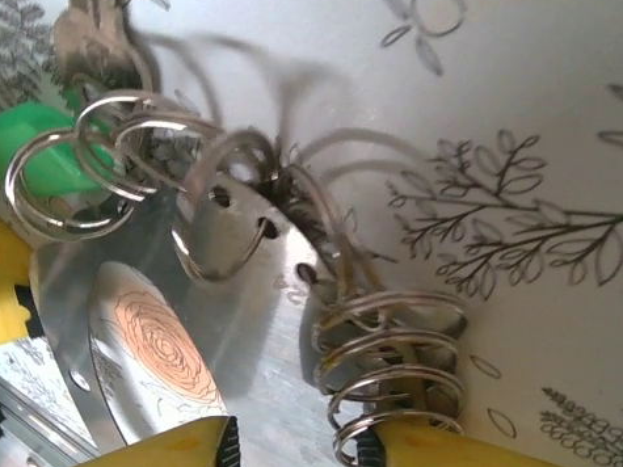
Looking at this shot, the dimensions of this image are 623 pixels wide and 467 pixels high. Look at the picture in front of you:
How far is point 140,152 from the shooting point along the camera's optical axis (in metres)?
0.094

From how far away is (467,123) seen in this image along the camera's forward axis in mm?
62

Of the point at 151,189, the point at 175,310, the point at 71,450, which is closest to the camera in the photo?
the point at 151,189

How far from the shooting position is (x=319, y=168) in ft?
0.253

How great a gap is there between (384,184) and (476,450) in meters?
0.040

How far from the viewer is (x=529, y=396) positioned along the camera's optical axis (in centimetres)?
7.9

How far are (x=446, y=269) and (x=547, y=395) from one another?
25mm

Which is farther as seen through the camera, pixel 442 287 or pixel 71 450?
pixel 71 450

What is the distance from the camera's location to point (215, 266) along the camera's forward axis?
0.328 feet

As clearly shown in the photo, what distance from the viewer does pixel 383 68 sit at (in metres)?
0.064

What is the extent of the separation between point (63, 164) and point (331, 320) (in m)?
0.065

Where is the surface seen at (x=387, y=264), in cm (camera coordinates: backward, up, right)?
(-8.0, -0.5, 1.2)

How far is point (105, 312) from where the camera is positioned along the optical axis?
0.463ft

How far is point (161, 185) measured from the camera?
9.7 cm

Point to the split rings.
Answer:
[392,311]

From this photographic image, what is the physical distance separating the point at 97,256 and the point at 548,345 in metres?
0.104

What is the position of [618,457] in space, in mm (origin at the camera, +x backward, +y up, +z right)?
(-76, -33, 45)

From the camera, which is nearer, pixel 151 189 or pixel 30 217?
pixel 151 189
